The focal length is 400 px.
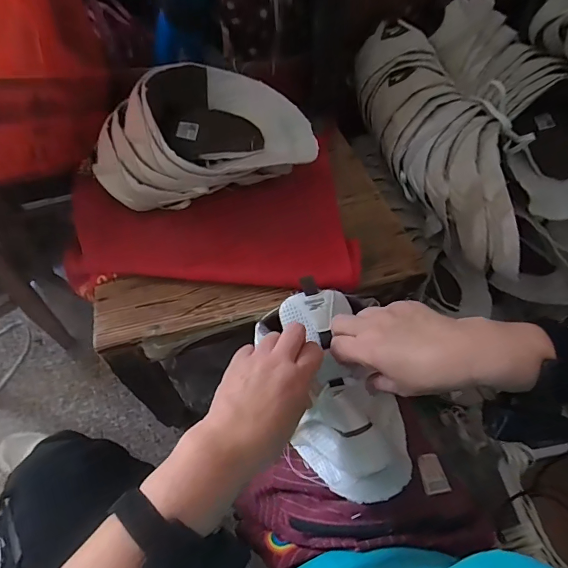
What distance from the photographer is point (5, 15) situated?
40.7cm

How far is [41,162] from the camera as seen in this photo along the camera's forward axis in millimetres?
517

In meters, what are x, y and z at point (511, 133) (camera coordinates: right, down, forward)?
(0.322, -0.213, 0.568)

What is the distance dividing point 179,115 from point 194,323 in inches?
10.86

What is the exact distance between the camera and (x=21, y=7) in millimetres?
414

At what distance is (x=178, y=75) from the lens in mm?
514

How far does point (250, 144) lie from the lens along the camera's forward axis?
533mm

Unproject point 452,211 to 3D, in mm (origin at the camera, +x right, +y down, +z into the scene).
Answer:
(239, -103, 570)

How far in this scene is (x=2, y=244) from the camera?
0.798m

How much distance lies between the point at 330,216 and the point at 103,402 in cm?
66.1

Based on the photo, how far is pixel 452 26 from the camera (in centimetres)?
61.2

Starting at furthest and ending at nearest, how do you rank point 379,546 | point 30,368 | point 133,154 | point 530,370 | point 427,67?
1. point 30,368
2. point 427,67
3. point 133,154
4. point 379,546
5. point 530,370

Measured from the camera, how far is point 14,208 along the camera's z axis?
79.5cm

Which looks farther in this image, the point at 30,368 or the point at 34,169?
the point at 30,368

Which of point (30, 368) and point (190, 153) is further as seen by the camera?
point (30, 368)

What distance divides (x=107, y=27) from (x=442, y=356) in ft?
2.236

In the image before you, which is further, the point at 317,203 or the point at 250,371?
the point at 317,203

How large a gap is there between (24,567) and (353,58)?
2.500ft

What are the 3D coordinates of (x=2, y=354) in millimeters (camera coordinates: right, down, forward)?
(-653, 164, 929)

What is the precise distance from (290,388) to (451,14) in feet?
2.017

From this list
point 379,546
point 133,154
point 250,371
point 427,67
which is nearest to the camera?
point 250,371

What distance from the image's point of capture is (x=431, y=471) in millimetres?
445

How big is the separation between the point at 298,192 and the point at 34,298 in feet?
1.850
